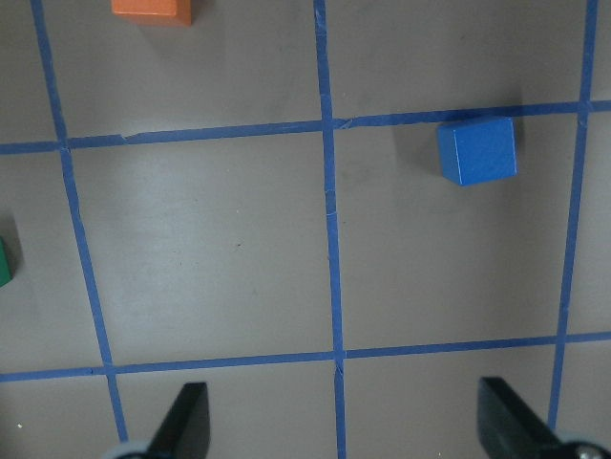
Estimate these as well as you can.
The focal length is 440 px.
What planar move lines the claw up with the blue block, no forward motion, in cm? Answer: Move 12.6 cm to the right and 10.2 cm up to align with the blue block.
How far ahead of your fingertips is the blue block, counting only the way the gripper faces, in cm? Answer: Roughly 21.9 cm ahead of the tips.
